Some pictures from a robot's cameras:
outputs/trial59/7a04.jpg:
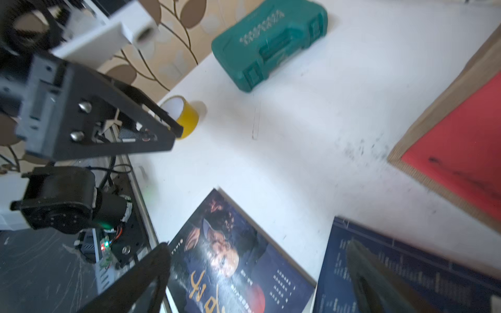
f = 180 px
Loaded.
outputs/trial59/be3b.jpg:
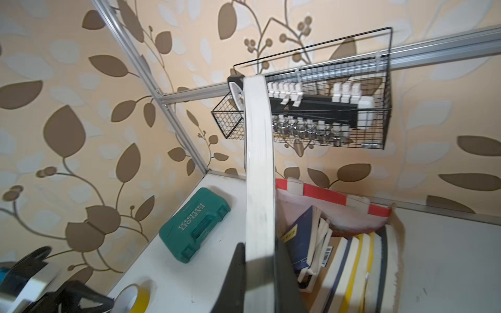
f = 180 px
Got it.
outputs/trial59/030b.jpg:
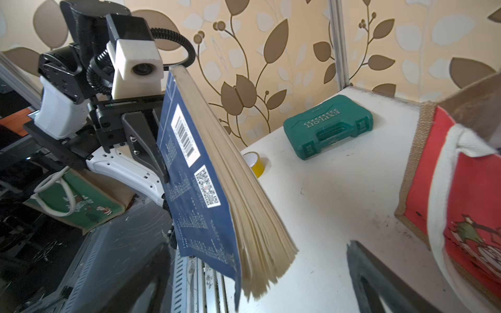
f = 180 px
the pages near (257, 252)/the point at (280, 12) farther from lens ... The point at (280, 12).
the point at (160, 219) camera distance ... 65.6cm.
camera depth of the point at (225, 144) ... 14.0cm.
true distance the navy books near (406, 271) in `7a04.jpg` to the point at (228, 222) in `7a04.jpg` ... 23.3cm.
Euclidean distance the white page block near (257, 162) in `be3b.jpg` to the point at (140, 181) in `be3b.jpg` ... 87.0cm.
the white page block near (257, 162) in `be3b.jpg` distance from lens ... 8.3cm.
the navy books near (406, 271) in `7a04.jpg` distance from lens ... 19.3cm.
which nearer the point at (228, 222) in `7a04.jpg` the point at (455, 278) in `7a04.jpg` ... The point at (455, 278) in `7a04.jpg`.
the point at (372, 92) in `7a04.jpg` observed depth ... 32.2cm.
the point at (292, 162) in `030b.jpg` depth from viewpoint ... 58.9cm.
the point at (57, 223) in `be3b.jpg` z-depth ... 57.7cm.
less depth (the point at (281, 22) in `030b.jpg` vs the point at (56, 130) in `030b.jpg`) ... The point at (56, 130) in `030b.jpg`.
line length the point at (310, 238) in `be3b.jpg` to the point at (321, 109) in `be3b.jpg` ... 25.2cm.
